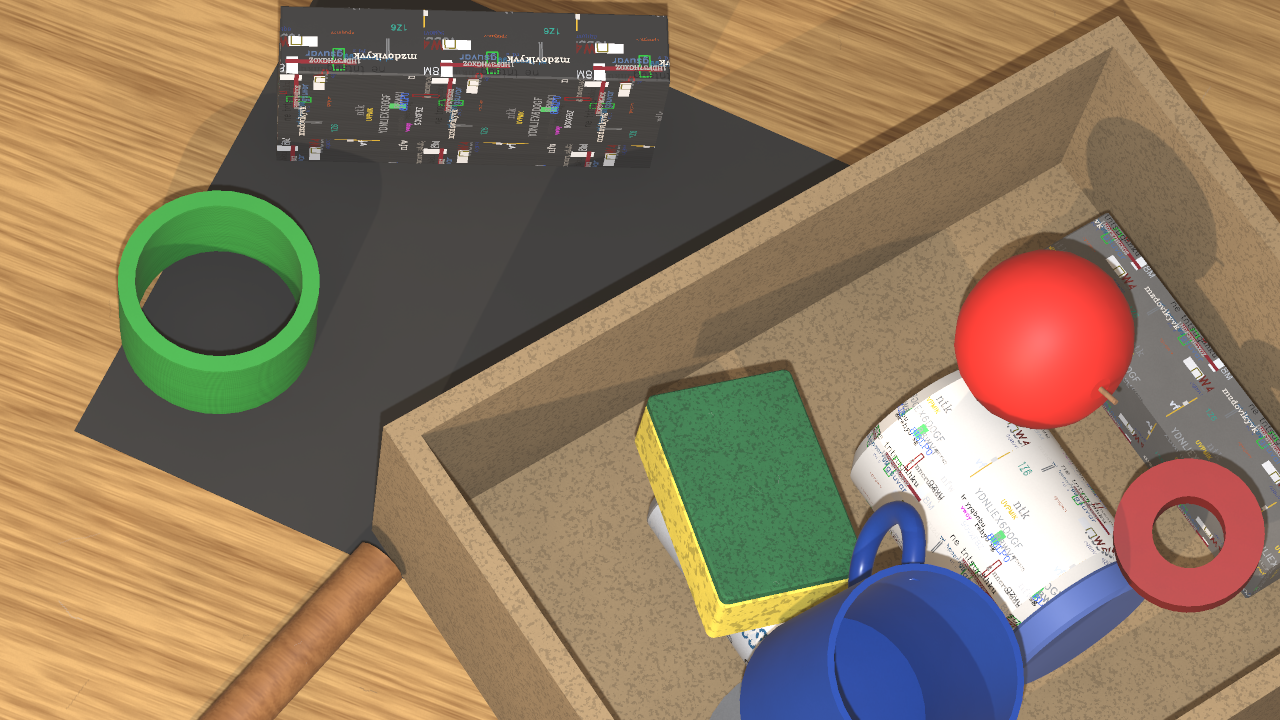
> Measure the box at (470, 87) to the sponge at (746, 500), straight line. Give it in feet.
0.8 ft
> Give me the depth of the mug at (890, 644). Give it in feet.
5.4 ft
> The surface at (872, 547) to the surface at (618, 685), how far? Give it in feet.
0.5 ft
